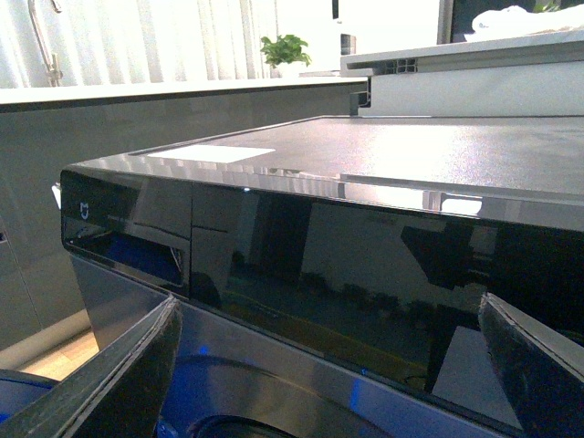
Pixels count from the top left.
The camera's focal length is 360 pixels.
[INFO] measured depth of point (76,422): 6.0 centimeters.
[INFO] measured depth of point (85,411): 6.2 centimeters.
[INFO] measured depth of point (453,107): 62.2 centimeters.
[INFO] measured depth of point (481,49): 56.2 centimeters.
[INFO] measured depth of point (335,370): 23.8 centimeters.
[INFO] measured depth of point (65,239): 39.9 centimeters.
